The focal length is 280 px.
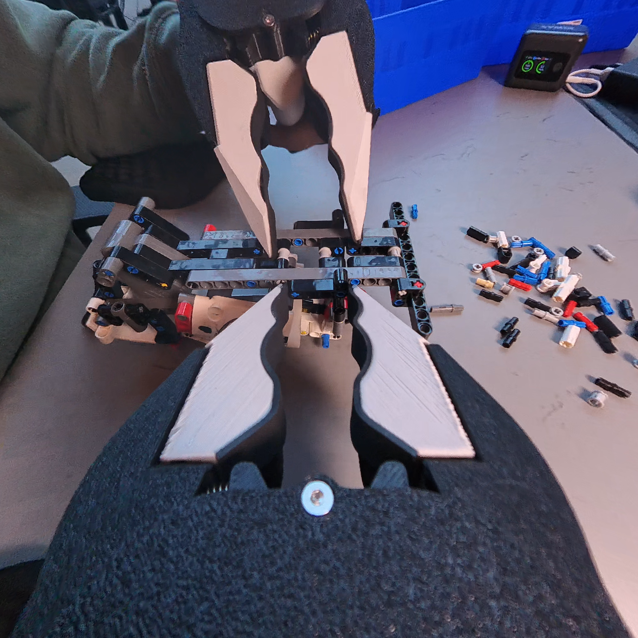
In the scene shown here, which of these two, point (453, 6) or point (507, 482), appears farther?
point (453, 6)

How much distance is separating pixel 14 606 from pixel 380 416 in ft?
0.616

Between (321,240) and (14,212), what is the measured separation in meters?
0.271

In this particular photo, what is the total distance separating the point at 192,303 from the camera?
15.5cm

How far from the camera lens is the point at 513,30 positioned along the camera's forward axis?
421mm

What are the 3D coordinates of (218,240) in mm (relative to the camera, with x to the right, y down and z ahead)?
(-61, -48, 171)

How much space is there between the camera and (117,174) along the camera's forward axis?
0.315 meters

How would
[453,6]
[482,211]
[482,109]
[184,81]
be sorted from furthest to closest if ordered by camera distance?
[482,109]
[453,6]
[482,211]
[184,81]

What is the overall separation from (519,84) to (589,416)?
1.572ft

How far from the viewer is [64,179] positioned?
304mm

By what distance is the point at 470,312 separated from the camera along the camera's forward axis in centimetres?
21.3

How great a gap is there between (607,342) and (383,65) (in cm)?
36.7

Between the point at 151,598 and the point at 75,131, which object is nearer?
the point at 151,598

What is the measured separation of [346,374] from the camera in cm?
19.3

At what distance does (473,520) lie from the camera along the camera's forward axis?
49 mm

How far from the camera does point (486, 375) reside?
7.32 inches

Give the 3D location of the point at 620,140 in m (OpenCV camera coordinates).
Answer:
(0.346, -0.205, 0.321)

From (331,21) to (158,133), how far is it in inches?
9.70

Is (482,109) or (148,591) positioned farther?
(482,109)

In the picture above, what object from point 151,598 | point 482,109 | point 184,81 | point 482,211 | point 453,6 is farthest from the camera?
point 482,109

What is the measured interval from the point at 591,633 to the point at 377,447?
1.61 inches

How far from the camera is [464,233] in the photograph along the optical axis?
0.258 meters

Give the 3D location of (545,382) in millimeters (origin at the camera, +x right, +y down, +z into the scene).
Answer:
(146, 41, 181)
